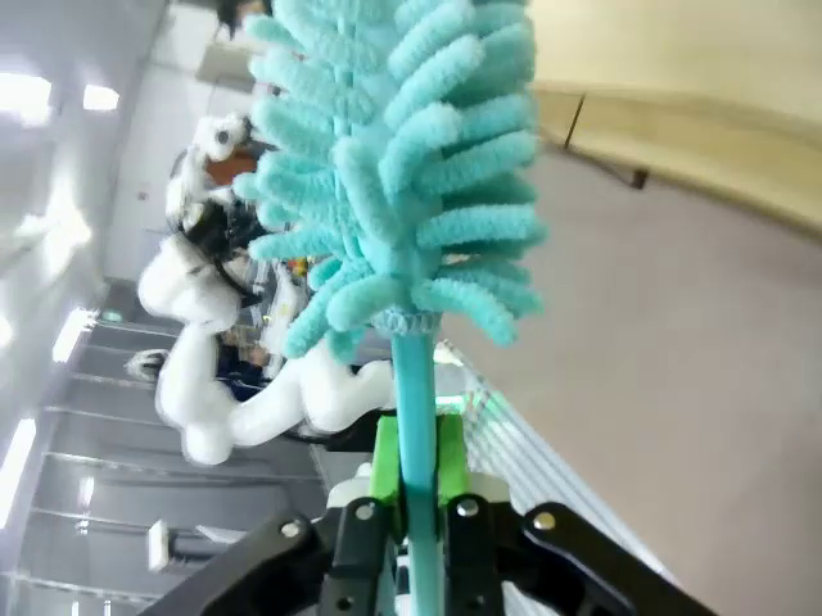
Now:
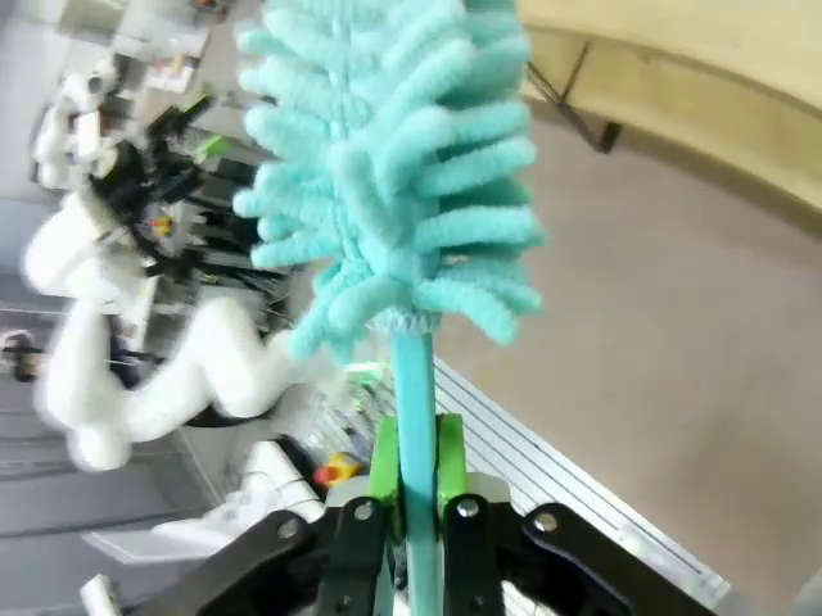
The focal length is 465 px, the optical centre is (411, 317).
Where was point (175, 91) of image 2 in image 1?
hidden
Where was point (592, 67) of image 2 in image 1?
[591, 106]
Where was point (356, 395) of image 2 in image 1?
hidden
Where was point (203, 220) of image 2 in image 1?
hidden
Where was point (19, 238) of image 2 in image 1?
hidden
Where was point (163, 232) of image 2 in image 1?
[299, 270]
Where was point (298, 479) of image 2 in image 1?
hidden
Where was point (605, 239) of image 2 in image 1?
[636, 273]
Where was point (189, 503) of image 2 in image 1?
hidden
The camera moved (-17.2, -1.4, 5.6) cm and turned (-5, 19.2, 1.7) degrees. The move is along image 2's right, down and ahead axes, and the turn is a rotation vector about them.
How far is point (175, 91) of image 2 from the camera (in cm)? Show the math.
In image 1: hidden, so can't triangulate
Depth by eye ≈ 187.0 cm
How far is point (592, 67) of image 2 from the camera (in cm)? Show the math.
In image 1: (591, 106)
Lens distortion: too large to triangulate
Depth by eye ≈ 45.9 cm
